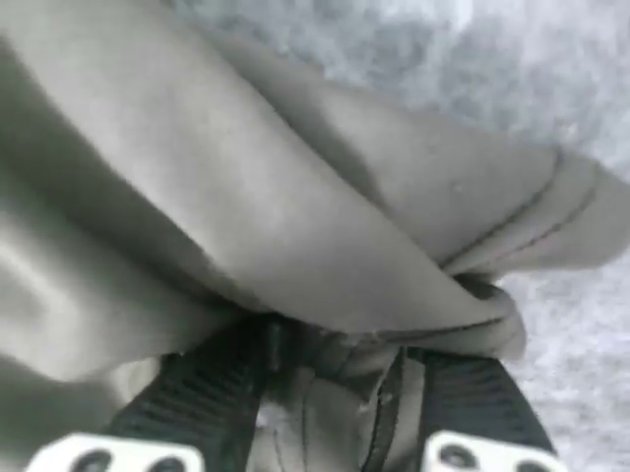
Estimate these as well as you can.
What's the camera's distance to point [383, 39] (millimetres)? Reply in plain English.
About 80mm.
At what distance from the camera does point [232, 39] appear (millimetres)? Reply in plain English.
Maybe 79mm.
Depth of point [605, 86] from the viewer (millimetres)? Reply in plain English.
It's about 81mm away.
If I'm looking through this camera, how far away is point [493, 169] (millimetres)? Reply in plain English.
85mm from the camera.
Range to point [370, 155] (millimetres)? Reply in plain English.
Approximately 83mm.
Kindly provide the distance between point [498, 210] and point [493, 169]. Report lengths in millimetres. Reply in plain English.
Estimated: 9mm.
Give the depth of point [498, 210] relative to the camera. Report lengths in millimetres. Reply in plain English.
I'd estimate 89mm.
